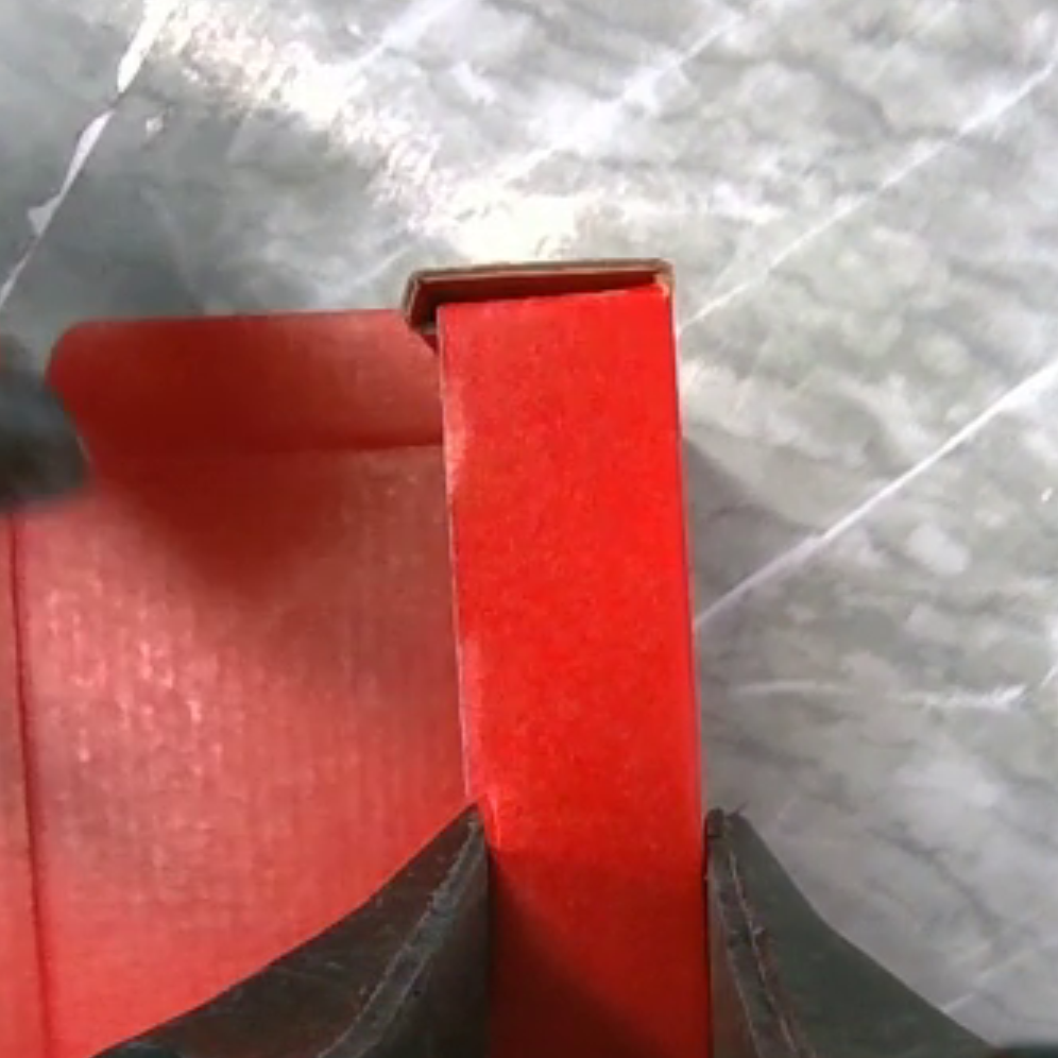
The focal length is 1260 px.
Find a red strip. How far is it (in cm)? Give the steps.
Pixel: (556, 387)
Endpoints: (494, 882), (700, 869)
Apparent size = sqrt((700 - 494)^2 + (882 - 869)^2) = 206 px
Physical size ≈ 2.1 cm
Distance = focal length * physical size / apparent size = 1260 * 2.1 / 206 = 12.8 cm
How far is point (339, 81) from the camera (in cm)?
20.0
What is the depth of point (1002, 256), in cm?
19.5
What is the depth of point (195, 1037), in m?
0.081
